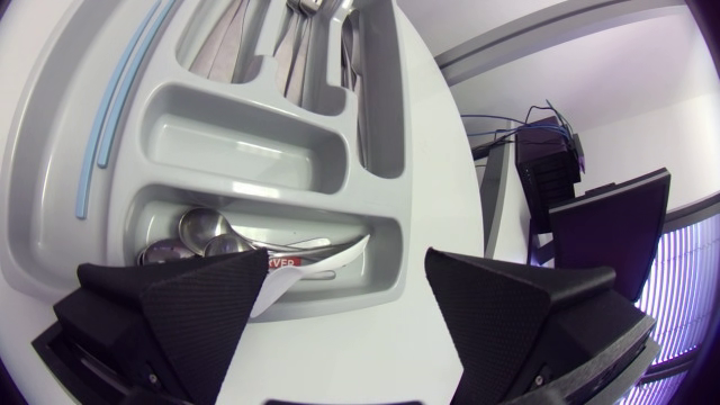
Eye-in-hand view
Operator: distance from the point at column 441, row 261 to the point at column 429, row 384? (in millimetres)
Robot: About 281 mm, straight-line.
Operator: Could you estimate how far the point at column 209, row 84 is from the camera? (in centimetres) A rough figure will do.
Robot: Looks like 11 cm.
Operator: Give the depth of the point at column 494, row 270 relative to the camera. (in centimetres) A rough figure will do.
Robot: About 6 cm.
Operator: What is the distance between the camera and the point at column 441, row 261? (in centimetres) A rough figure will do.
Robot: 9 cm.
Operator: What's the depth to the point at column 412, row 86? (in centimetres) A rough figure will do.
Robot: Estimated at 34 cm.
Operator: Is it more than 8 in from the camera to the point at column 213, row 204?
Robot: no
